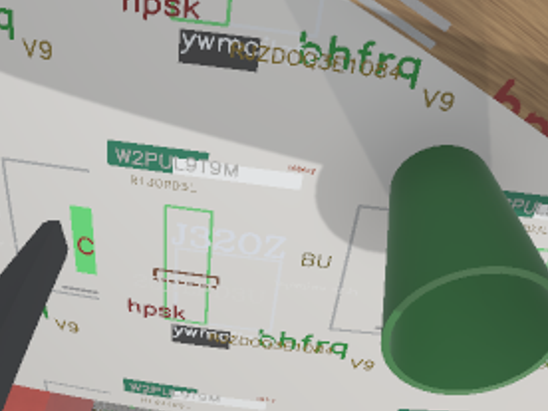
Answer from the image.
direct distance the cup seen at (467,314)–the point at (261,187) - 10.6 centimeters
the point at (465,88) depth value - 25.7 centimeters
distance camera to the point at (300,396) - 38.3 centimeters
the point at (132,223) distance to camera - 31.1 centimeters
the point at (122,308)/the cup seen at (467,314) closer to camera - the cup seen at (467,314)
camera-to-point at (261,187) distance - 29.4 centimeters
